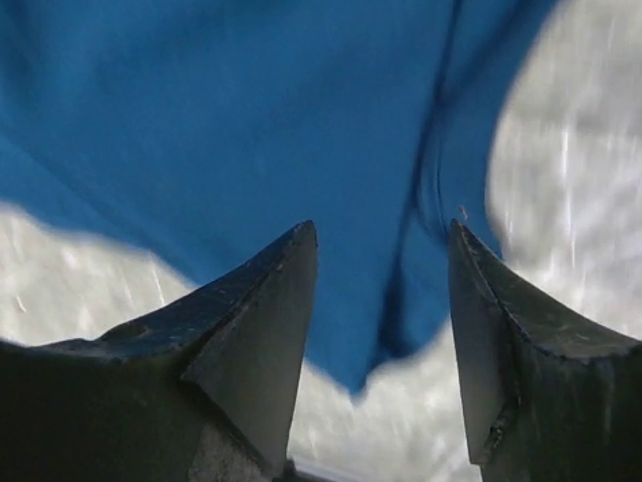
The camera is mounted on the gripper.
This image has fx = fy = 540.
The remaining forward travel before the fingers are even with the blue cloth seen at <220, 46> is 8.3 centimetres.
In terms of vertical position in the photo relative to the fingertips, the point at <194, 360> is further down.
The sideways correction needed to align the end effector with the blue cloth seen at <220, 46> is 6.3 centimetres to the left.
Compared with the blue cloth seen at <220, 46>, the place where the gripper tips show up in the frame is lower.
